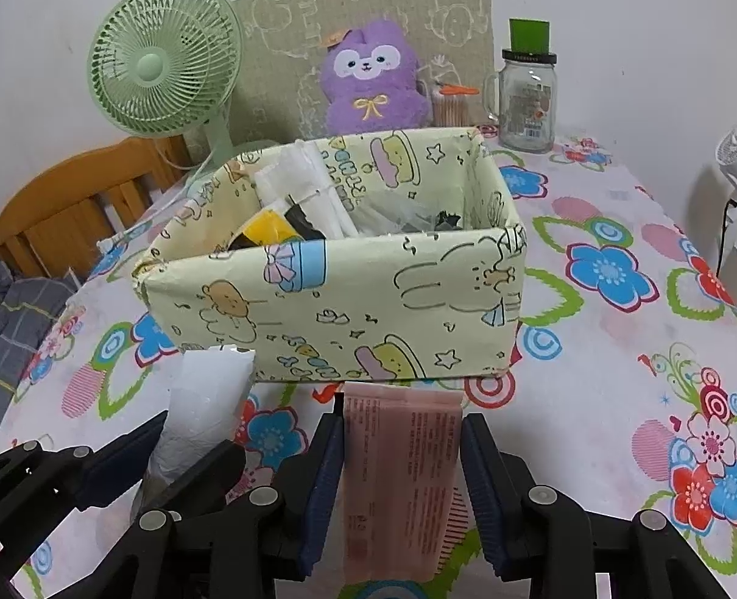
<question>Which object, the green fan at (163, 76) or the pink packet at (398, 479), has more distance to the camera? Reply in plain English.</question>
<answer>Out of the green fan at (163, 76) and the pink packet at (398, 479), the one further from the camera is the green fan.</answer>
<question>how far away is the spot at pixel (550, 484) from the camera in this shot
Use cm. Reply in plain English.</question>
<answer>In camera coordinates, the spot at pixel (550, 484) has a depth of 15.0 centimeters.</answer>
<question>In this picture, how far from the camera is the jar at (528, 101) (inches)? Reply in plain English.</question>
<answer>In this image, the depth of the jar at (528, 101) is roughly 15.5 inches.</answer>
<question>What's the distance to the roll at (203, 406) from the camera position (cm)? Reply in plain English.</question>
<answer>Looking through the camera, the roll at (203, 406) is about 12.9 centimeters away.</answer>
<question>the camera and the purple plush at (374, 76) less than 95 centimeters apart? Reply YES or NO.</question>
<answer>YES.</answer>
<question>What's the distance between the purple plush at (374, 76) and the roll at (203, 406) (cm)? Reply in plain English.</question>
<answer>The purple plush at (374, 76) and the roll at (203, 406) sit about 45.5 centimeters from each other.</answer>
